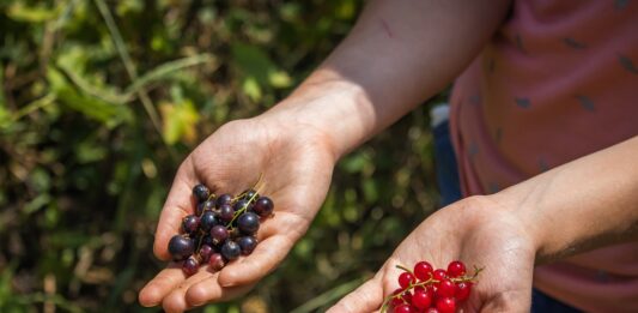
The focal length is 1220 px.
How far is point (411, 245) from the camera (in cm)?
80.2
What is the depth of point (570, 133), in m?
0.843
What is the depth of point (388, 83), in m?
0.895
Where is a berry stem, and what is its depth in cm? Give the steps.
Location: (426, 283)
Edge pixels: (383, 301), (482, 269)
Size in pixels = sqrt((482 - 383)^2 + (301 - 269)^2) = 104 px
True size: about 6.5 cm
Depth = focal length * true size / size in pixels = 1220 * 6.5 / 104 = 76.2 cm
